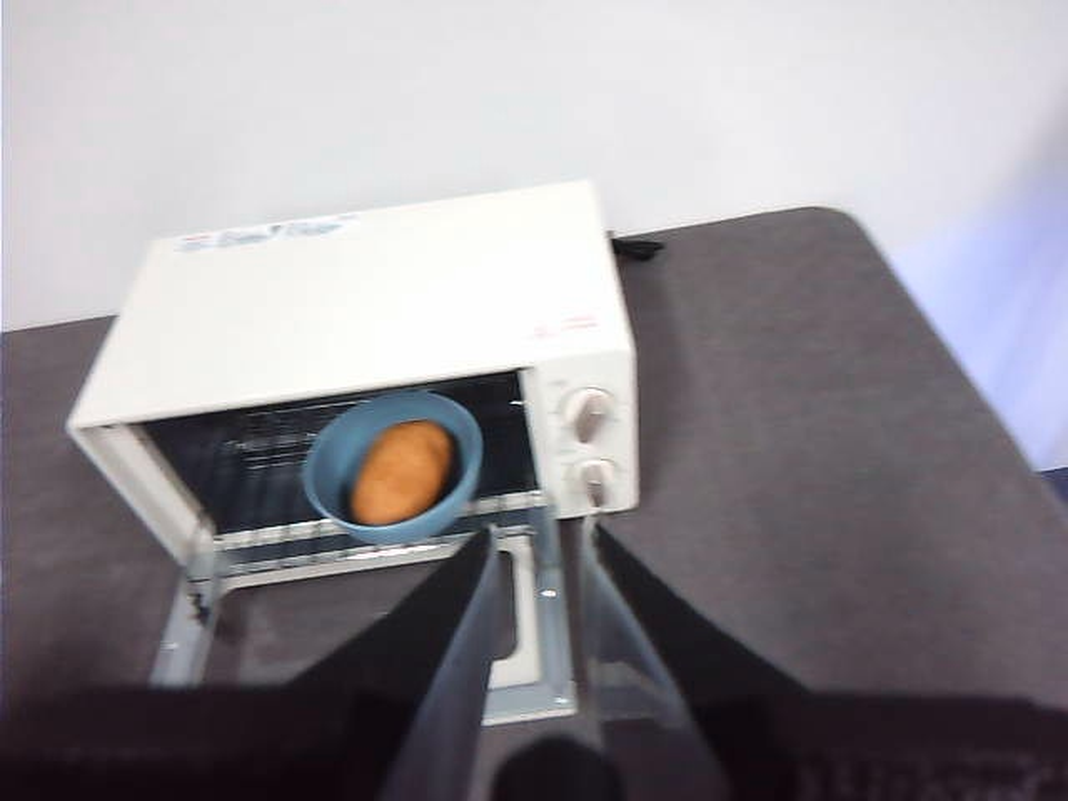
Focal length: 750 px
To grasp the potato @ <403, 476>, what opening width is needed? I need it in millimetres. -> Maybe 59 millimetres.
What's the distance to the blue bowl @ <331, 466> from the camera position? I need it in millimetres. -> It's about 547 millimetres away.
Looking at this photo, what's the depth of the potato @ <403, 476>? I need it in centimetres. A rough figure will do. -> Roughly 51 centimetres.
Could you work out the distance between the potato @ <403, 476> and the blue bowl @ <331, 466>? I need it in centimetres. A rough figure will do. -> About 7 centimetres, straight-line.
